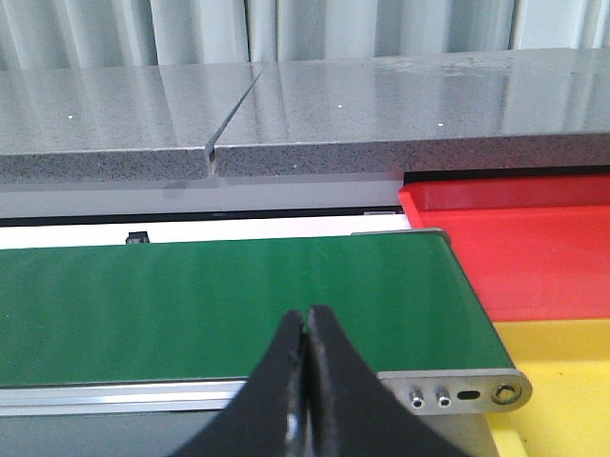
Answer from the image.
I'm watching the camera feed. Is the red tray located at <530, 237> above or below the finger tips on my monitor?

The red tray located at <530, 237> appears above the finger tips in the image.

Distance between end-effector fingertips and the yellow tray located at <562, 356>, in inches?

The yellow tray located at <562, 356> is 11.6 inches away.

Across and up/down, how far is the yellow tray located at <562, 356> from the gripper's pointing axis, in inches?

To center the yellow tray located at <562, 356> on the tool axis, the gripper moves 7.1 inches right and 5.5 inches down.

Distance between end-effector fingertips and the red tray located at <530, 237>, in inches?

The red tray located at <530, 237> is 17.7 inches away.

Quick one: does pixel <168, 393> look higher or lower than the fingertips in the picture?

In the picture, pixel <168, 393> appears lower than the fingertips.

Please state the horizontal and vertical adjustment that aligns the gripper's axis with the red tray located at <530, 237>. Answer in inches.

To line the gripper up with the red tray located at <530, 237> in its own frame, it should move 9.2 inches right and 4.9 inches down.

